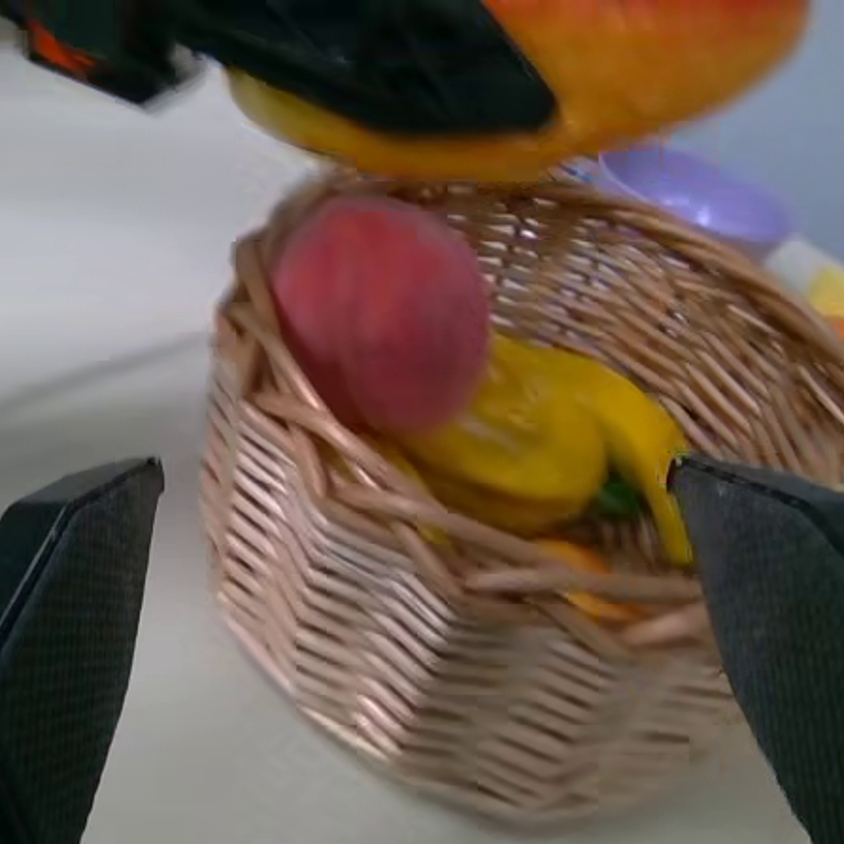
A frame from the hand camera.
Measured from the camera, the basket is 164 mm away.
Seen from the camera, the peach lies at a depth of 189 mm.
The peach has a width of 59 mm.
